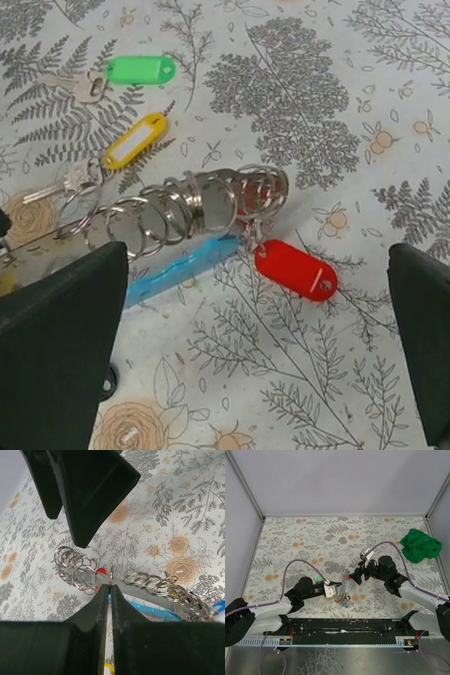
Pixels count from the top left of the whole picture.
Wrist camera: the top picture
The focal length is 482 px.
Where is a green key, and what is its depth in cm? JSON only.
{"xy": [141, 70], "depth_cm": 32.5}
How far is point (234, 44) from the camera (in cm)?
33.0
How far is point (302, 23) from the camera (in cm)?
33.1
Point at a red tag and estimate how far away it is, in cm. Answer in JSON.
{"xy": [294, 269], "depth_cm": 26.0}
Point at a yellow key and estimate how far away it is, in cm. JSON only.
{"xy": [135, 141], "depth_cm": 30.2}
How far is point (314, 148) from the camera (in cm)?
29.6
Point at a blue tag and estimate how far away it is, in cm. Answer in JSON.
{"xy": [175, 270], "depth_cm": 26.9}
